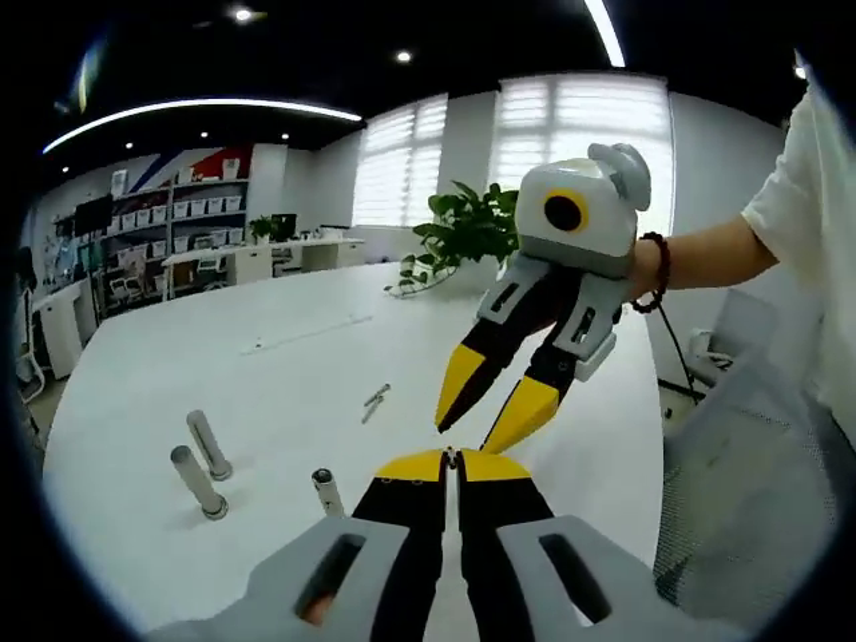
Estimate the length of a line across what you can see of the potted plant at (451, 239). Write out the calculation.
Physical size ≈ 28.3 cm
Opposite edges: (418, 224), (500, 263)
Apparent size = √((500 - 418)² + (263 - 224)²) = 91 px
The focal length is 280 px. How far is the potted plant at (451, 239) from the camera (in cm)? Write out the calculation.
Depth = focal length × physical size / apparent size = 280 × 28.3 / 91 = 87.1 cm
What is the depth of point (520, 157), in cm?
231.5
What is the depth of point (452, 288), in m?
0.915
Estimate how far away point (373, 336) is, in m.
0.502
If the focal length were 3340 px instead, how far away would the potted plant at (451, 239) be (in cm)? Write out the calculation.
Depth = focal length × physical size / apparent size = 3340 × 28.3 / 91 = 1038.7 cm
